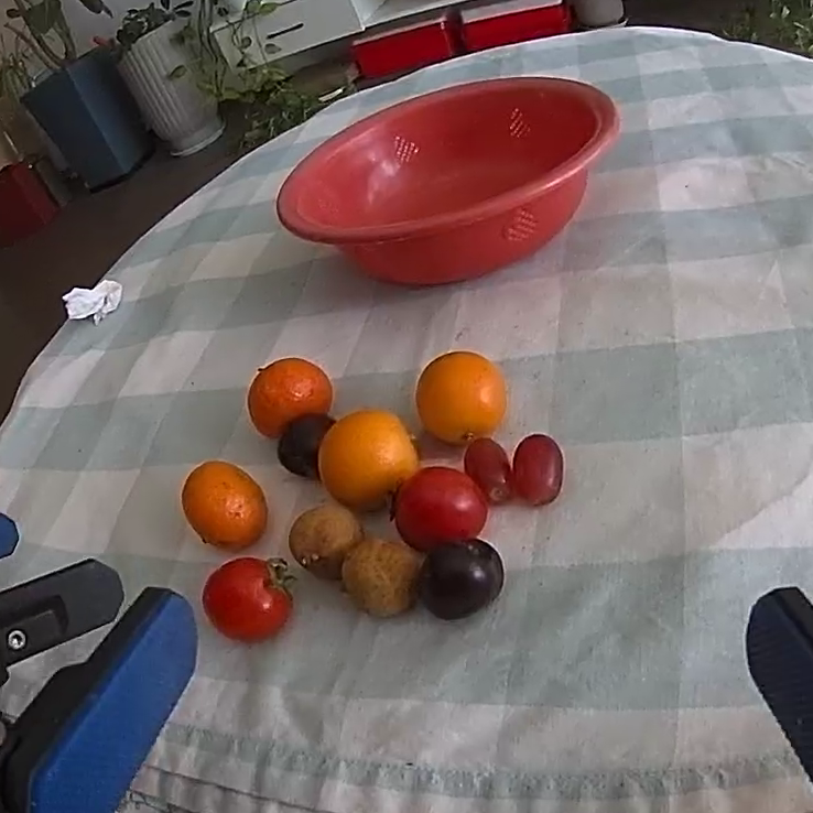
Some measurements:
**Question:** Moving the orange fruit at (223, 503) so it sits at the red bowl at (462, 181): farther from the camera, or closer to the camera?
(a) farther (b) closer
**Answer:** (a) farther

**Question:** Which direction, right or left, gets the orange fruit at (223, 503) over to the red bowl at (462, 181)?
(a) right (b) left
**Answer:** (a) right

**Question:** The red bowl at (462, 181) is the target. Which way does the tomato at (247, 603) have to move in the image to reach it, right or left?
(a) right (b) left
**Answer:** (a) right

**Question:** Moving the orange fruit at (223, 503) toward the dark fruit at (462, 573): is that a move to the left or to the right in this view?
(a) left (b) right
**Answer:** (b) right

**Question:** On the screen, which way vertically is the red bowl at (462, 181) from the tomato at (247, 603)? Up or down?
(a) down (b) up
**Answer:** (b) up

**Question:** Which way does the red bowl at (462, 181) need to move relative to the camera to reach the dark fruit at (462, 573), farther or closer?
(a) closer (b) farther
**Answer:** (a) closer

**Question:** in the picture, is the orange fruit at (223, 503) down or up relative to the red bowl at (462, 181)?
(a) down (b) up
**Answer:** (a) down

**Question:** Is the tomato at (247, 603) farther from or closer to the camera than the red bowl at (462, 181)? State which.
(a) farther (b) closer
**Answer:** (b) closer

